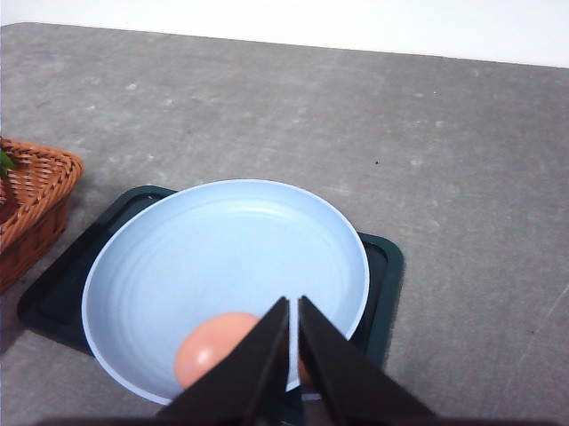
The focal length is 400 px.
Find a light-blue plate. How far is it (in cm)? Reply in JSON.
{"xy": [228, 246], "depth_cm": 33.3}
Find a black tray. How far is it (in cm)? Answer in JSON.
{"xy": [50, 305], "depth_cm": 30.3}
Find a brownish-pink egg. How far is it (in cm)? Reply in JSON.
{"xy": [212, 341], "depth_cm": 22.9}
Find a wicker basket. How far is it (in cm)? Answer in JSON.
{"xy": [40, 173], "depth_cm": 36.2}
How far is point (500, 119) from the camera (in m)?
0.470
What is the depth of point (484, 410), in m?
0.242
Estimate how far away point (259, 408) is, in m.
0.068
